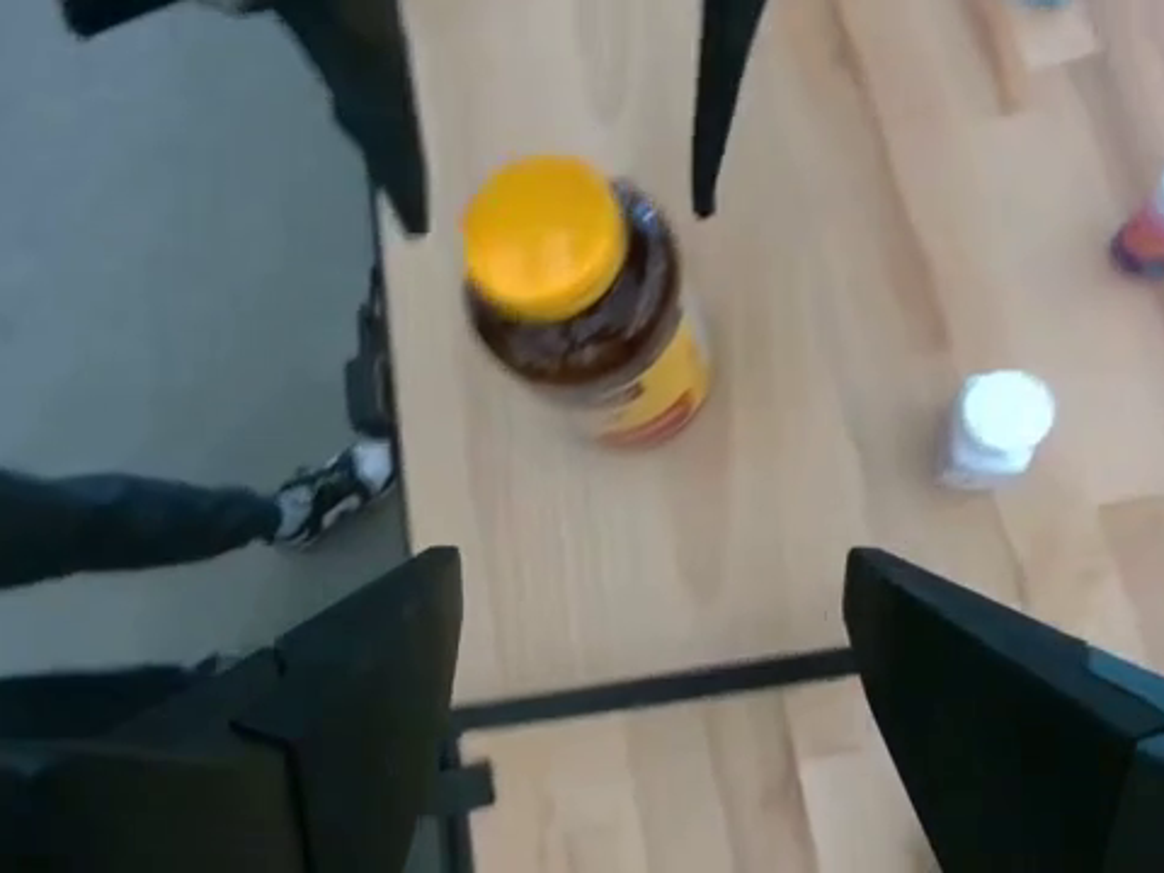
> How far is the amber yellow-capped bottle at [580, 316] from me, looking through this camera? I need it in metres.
roughly 0.225 metres
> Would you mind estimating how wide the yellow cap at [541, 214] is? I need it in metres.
roughly 0.044 metres
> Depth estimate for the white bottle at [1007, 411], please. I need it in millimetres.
roughly 365 millimetres
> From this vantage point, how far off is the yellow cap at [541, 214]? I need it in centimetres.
roughly 21.6 centimetres
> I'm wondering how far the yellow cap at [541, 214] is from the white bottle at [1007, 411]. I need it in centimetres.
roughly 26.1 centimetres
